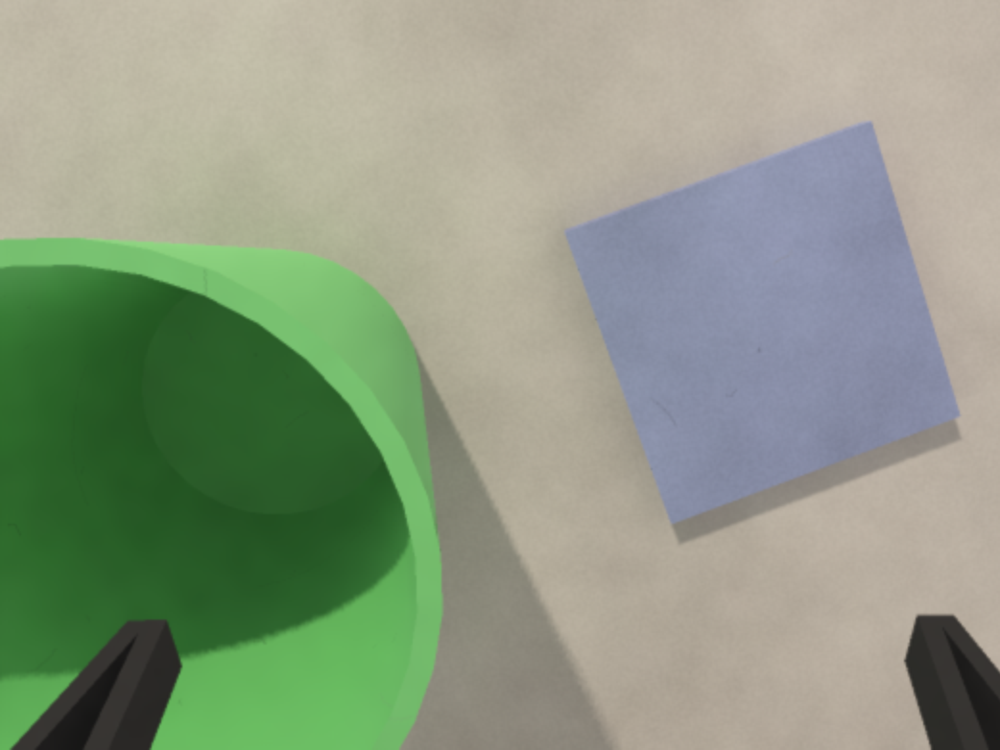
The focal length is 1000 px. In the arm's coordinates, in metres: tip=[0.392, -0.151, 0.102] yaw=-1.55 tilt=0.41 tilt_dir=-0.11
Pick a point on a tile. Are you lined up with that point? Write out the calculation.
Tile: at (766, 321)
Spot straight below the gripper: (535, 355)
Error right in the picture ≈ 0.049 m
Error up in the picture ≈ 0.008 m
Picture right, in the arm's axes = (cos(yaw), sin(yaw)) = (cos(-1.55), sin(-1.55)) = (0.021, -1.000)
Picture up, in the arm's axes = (-sin(yaw), cos(yaw)) = (1.000, 0.021)
Move = error right × picture right + error up × picture up = 0.049 × (0.021, -1.000) + 0.008 × (1.000, 0.021) = (0.009, -0.049) m
Target = tip + move = (0.392, -0.151) + (0.009, -0.049) = (0.401, -0.200) m
Distance to move = √(0.009² + (-0.049)²) = 0.050 m
Lined up (within 0.02 m)? 0.050 ≥ 0.02, so no
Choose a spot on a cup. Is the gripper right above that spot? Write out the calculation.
Cup: at (215, 490)
Spot straight below the gripper: (535, 355)
Error right in the picture ≈ -0.067 m
Error up in the picture ≈ -0.027 m
Picture right, in the arm's axes = (cos(yaw), sin(yaw)) = (cos(-1.55), sin(-1.55)) = (0.021, -1.000)
Picture up, in the arm's axes = (-sin(yaw), cos(yaw)) = (1.000, 0.021)
Move = error right × picture right + error up × picture up = -0.067 × (0.021, -1.000) + (-0.027) × (1.000, 0.021) = (-0.028, 0.066) m
Target = tip + move = (0.392, -0.151) + (-0.028, 0.066) = (0.364, -0.085) m
Distance to move = √((-0.028)² + 0.066²) = 0.072 m
Lined up (within 0.02 m)? 0.072 ≥ 0.02, so no
